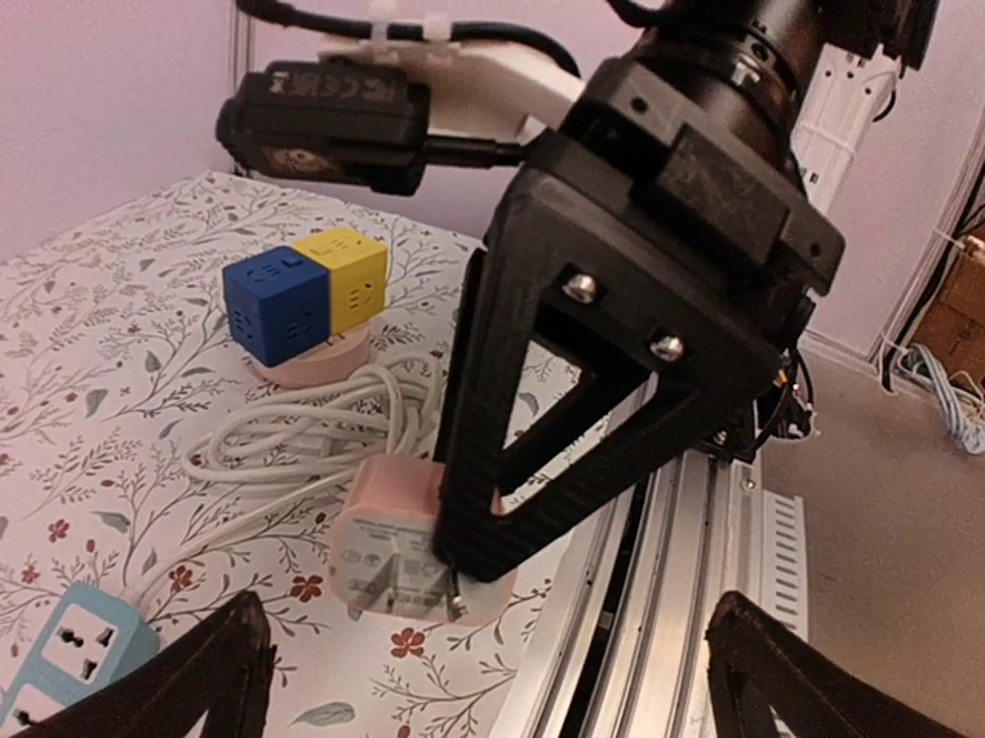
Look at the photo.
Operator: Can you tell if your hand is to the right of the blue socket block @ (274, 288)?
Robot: yes
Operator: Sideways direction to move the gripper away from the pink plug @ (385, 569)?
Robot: right
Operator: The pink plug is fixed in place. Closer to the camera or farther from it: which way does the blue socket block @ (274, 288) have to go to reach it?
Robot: closer
